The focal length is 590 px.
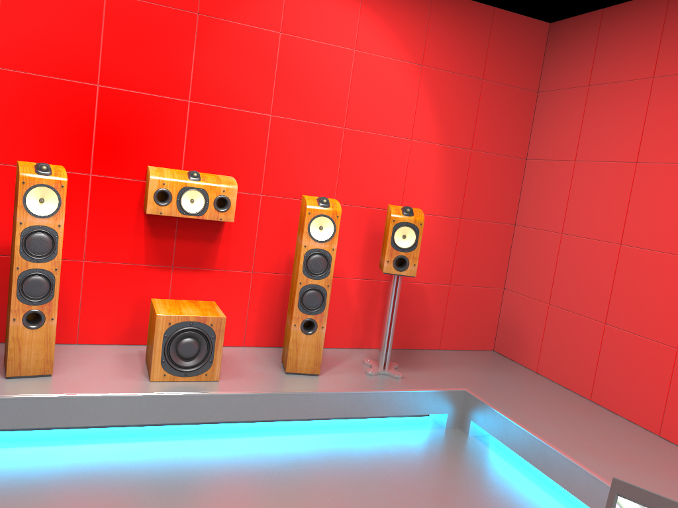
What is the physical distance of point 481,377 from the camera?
3.89 meters

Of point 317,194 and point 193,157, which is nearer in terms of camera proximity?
point 193,157

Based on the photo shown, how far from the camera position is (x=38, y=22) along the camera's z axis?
312 cm

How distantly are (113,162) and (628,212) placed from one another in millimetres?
3057

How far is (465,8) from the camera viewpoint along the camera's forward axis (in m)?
4.03

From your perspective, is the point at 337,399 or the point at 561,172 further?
the point at 561,172

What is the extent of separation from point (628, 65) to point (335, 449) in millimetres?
2900

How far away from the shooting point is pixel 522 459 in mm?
3304

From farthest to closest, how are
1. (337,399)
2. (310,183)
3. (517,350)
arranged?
(517,350) → (310,183) → (337,399)

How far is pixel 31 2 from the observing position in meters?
3.09

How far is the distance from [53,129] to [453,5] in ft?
8.75

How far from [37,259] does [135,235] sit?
2.38 feet

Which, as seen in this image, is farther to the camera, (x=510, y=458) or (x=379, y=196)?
(x=379, y=196)

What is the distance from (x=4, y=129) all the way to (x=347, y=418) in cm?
251

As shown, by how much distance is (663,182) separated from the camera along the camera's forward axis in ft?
11.0

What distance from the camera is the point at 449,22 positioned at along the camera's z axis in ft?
13.1

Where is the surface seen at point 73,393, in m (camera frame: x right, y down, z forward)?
(-1.25, 0.66, 2.77)

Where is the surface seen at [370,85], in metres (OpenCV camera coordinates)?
(0.21, -1.11, 3.87)

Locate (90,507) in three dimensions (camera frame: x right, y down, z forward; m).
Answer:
(-0.98, 1.01, 2.33)

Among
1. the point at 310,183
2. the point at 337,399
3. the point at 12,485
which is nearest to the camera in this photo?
the point at 12,485

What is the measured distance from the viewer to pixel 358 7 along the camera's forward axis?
375 cm

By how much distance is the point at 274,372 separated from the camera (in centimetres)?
343

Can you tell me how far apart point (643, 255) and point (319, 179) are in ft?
6.60
